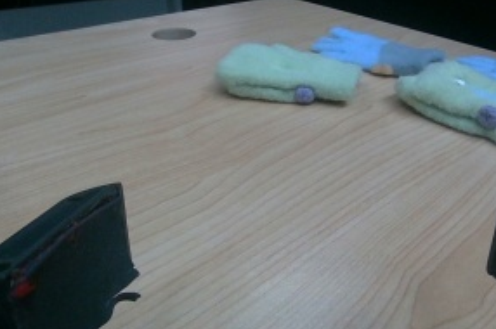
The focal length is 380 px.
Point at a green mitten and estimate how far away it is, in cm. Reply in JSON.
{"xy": [278, 73], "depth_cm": 28.8}
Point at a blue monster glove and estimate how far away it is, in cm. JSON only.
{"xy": [385, 58], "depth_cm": 35.1}
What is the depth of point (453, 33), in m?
0.527
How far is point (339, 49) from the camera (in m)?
0.381
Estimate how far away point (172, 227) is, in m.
0.181
